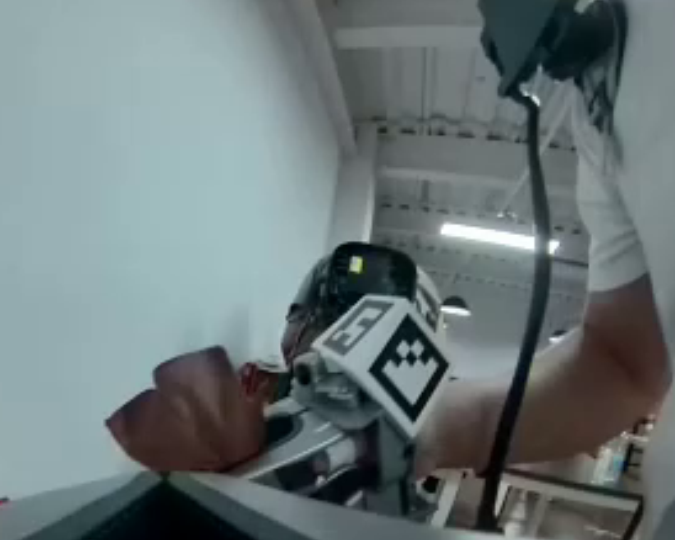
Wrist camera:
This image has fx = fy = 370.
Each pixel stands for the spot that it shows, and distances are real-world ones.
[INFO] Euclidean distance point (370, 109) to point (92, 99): 289.0 cm
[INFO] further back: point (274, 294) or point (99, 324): Point (274, 294)
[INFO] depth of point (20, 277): 46.4 cm
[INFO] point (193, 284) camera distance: 103.6 cm
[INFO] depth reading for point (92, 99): 59.8 cm
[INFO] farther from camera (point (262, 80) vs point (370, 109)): Point (370, 109)
